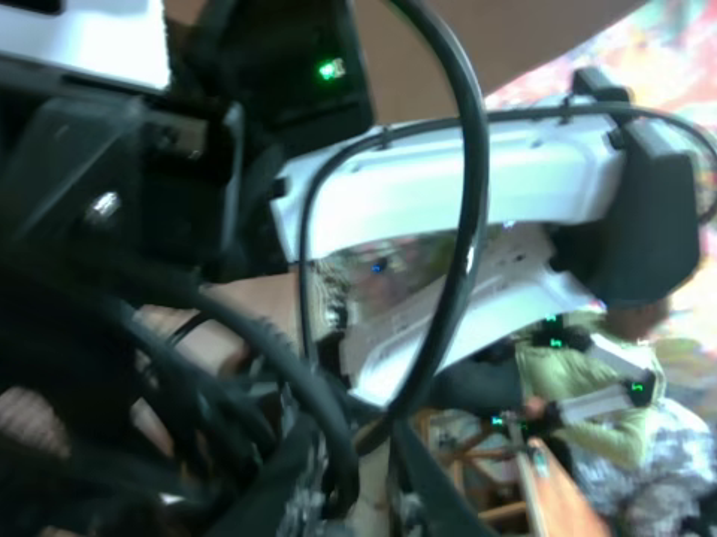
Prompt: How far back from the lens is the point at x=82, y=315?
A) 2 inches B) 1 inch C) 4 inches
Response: C)

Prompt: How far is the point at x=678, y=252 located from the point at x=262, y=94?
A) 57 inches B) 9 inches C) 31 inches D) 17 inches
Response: B)

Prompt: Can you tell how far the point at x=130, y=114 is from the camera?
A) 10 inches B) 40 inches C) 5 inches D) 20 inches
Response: C)

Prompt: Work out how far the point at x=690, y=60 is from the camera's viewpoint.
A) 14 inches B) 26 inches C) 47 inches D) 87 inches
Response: D)

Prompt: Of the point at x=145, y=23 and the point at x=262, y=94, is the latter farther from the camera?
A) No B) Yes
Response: B)

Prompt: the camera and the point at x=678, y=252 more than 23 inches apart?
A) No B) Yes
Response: A)

